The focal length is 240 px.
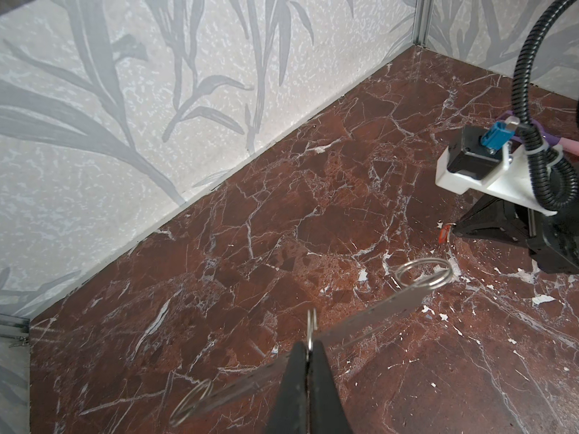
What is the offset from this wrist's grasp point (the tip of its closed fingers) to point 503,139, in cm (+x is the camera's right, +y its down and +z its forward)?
(15.3, -10.5, 7.5)

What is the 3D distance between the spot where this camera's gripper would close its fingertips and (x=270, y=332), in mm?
321

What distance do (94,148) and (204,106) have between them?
0.664 ft

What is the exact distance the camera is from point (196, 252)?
507mm

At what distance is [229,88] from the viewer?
20.54 inches

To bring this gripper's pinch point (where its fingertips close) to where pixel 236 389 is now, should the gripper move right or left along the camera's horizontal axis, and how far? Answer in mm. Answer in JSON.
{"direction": "left", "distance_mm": 81}

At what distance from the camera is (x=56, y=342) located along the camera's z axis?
490 millimetres

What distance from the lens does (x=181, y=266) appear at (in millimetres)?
501

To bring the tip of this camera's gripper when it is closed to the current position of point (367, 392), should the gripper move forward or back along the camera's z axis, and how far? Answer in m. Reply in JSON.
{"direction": "forward", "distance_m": 0.221}

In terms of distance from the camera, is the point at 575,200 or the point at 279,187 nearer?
the point at 575,200

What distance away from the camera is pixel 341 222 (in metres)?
0.453

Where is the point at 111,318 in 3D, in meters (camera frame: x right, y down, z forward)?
(-0.326, 0.175, 0.484)

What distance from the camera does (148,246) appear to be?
1.806 feet

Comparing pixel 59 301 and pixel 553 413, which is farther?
pixel 59 301

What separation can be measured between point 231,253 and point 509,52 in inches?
31.42

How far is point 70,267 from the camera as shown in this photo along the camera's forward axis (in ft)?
1.826

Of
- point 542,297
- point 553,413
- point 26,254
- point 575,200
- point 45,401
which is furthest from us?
point 26,254

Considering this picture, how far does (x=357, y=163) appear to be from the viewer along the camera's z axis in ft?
1.683

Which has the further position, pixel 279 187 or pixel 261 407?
pixel 279 187

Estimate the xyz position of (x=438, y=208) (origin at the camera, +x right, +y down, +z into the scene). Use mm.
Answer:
(267, -14, 413)

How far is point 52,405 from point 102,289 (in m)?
0.177

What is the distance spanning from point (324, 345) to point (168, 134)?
0.469 metres

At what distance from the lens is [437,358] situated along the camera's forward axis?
31.1 cm

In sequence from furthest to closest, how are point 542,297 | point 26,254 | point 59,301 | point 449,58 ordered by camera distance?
point 449,58
point 59,301
point 26,254
point 542,297

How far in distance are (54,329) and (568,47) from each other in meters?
1.171

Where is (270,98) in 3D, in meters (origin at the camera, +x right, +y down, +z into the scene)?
(-0.042, -0.263, 0.582)

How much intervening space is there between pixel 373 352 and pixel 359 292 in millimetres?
81
